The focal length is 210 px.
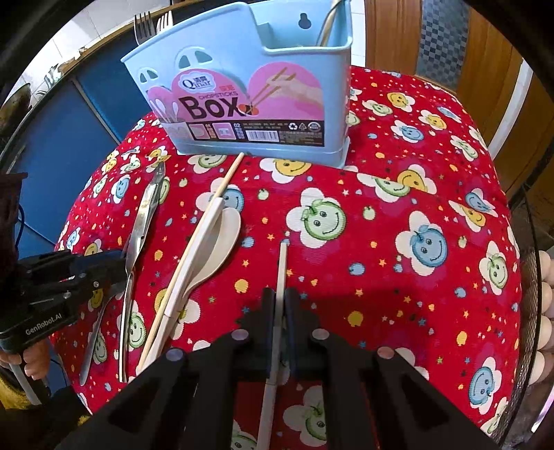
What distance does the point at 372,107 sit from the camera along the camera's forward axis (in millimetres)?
202

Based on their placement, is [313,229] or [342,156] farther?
[342,156]

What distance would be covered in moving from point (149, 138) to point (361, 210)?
0.320 m

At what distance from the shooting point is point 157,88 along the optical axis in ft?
0.404

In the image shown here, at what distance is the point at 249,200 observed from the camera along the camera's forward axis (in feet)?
0.503

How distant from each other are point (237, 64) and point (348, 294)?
0.155 m

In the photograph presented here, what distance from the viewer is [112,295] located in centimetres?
14.4

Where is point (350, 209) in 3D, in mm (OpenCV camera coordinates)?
(47, -20, 131)

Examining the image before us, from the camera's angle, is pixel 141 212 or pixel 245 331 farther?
pixel 141 212

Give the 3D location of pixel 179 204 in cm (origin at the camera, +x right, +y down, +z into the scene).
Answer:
(-8.2, -3.0, 16.3)

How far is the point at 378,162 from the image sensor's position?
0.163m

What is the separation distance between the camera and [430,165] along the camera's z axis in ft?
0.486

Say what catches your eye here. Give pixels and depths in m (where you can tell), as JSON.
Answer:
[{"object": "bamboo chopstick", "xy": [226, 180], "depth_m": 0.158}, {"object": "bamboo stick", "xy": [329, 24]}, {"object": "white chopstick", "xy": [281, 273], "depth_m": 0.127}, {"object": "white spoon", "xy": [221, 238], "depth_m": 0.139}]

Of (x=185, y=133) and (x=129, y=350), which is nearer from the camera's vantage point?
(x=129, y=350)

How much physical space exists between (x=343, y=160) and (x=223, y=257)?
12.6 cm

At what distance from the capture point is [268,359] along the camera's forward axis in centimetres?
6.6

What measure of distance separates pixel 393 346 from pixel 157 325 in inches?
5.94

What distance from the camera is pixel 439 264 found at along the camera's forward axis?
10.7 cm
